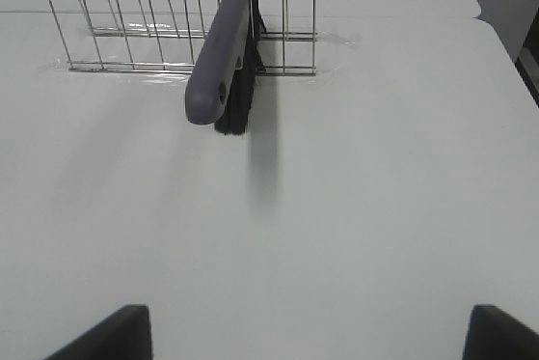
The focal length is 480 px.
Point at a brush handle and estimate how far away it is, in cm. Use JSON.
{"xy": [219, 58], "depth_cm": 38.4}
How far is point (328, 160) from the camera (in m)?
0.500
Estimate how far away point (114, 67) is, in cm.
59.2
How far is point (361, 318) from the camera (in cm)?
38.3
